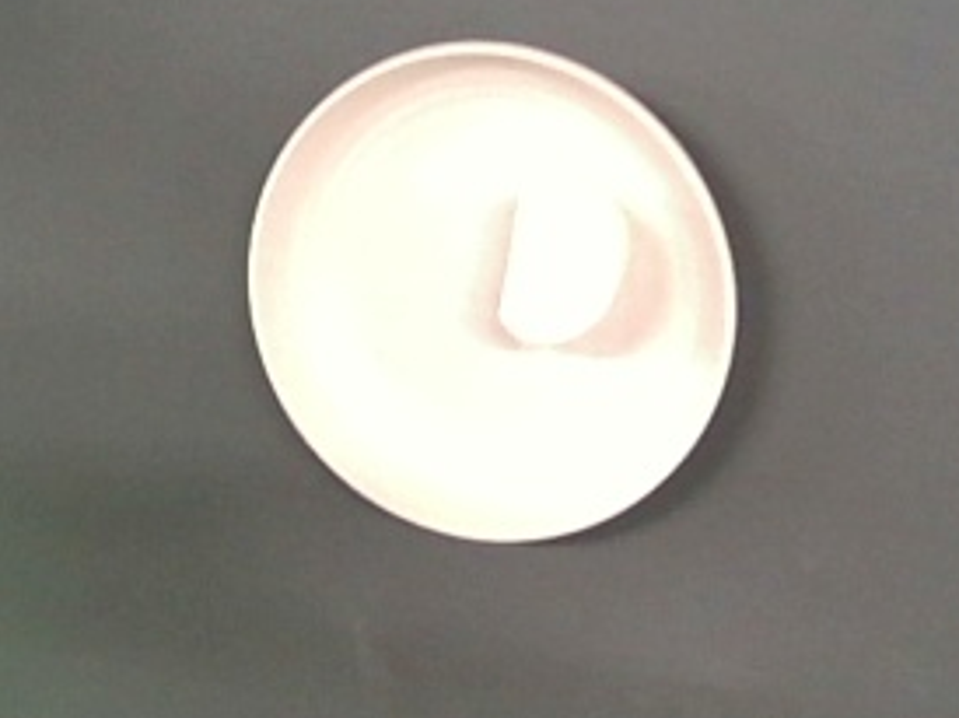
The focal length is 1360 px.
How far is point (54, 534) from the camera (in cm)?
61.8
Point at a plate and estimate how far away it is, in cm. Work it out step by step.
Position in the image: (421, 429)
Edges: (493, 43), (493, 541)
Size in pixels = 541 - 43 = 498 px
True size ≈ 19.5 cm
Depth = focal length · true size / size in pixels = 1360 · 19.5 / 498 = 53.3 cm
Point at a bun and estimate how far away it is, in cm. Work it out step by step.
Position in the image: (558, 278)
Edges: (553, 343), (578, 187)
Size in pixels = √((578 - 553)² + (343 - 187)²) = 158 px
True size ≈ 5.8 cm
Depth = focal length · true size / size in pixels = 1360 · 5.8 / 158 = 49.9 cm
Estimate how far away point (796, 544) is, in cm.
54.4
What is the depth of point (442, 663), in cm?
59.1
